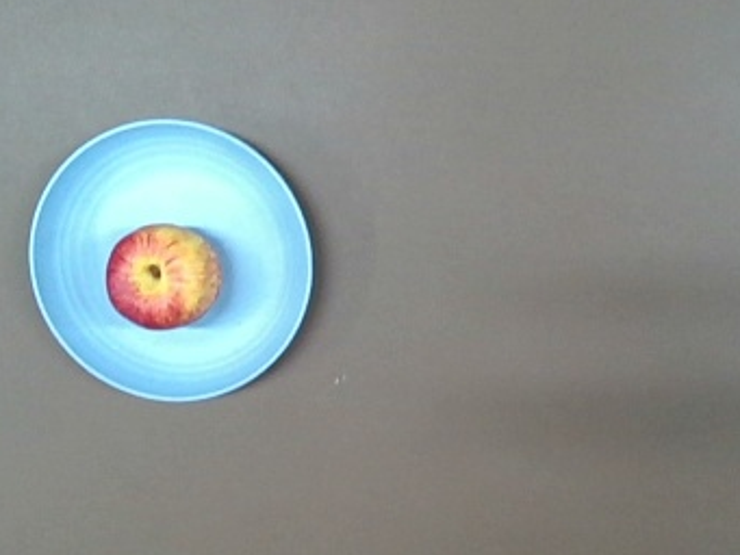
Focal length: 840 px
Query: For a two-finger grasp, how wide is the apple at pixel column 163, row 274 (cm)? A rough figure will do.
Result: 7 cm
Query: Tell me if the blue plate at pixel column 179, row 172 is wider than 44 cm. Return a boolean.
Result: False
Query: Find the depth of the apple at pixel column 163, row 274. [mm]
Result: 553 mm
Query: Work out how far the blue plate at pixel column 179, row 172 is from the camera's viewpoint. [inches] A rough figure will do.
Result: 24 in
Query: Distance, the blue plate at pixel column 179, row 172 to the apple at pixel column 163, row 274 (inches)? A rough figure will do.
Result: 3 in
